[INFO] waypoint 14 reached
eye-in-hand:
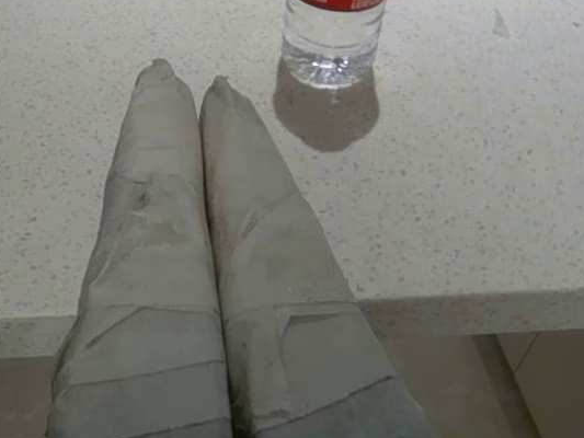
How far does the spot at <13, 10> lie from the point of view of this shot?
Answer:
507 mm
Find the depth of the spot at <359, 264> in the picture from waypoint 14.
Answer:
383 mm
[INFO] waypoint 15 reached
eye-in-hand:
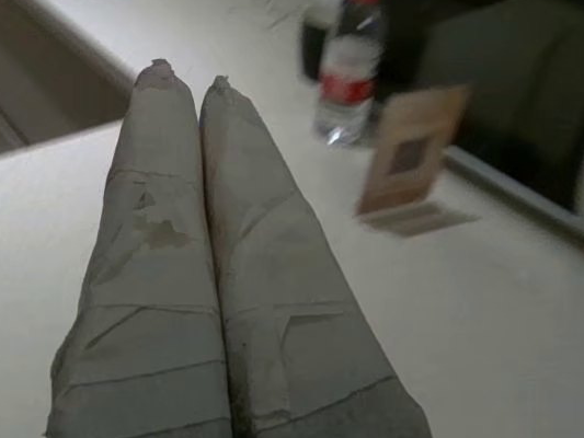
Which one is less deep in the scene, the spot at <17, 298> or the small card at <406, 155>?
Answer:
the spot at <17, 298>
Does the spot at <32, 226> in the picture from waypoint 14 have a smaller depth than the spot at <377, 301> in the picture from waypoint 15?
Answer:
yes
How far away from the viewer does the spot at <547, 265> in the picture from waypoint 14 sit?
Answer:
400 mm
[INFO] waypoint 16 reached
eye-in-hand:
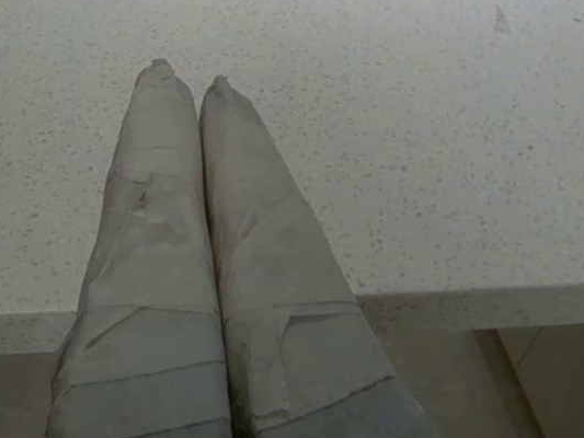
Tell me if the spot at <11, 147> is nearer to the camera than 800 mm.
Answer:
yes
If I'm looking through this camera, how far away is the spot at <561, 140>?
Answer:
460 mm
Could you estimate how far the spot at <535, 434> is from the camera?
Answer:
1156 mm
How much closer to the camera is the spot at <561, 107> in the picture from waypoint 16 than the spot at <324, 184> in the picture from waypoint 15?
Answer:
355 mm
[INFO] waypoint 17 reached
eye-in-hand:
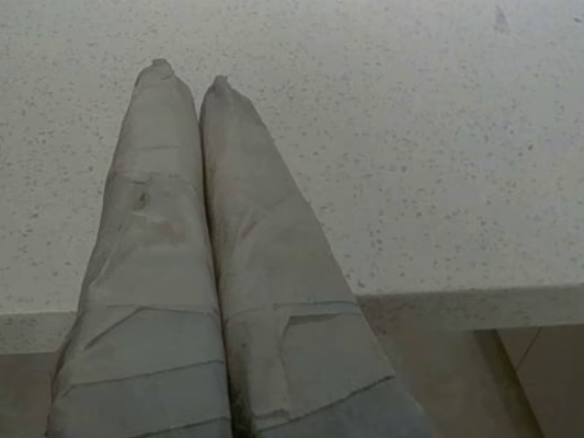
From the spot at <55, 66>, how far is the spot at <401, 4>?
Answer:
262 mm
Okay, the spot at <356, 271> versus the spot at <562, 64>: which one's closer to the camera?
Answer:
the spot at <356, 271>
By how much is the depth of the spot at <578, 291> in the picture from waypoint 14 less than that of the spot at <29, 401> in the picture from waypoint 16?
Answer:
706 mm
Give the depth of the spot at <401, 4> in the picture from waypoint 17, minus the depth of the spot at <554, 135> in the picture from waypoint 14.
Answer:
79 mm
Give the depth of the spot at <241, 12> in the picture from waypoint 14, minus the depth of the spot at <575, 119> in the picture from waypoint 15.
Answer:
-255 mm
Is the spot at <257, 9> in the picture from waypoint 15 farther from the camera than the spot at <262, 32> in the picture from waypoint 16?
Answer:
yes
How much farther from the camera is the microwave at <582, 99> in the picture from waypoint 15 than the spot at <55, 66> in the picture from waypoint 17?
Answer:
305 mm
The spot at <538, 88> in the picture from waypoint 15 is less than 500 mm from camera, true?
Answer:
no
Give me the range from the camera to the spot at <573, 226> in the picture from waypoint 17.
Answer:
417 mm
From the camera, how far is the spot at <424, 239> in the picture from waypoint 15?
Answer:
794 mm
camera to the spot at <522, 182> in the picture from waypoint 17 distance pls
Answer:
435 mm
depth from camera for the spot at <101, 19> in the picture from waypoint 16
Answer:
505 mm
